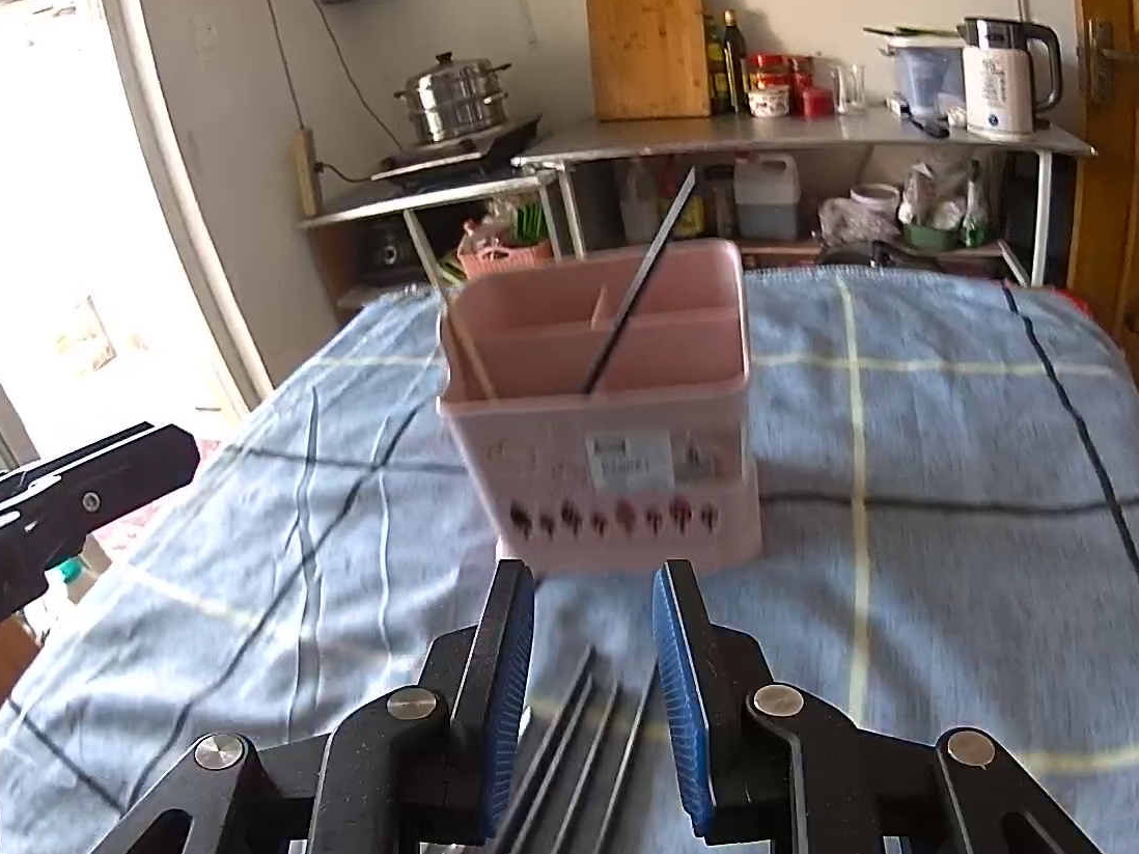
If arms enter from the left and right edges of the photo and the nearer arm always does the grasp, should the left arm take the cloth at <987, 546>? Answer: No.
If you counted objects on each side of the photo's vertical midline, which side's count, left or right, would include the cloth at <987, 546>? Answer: Right.
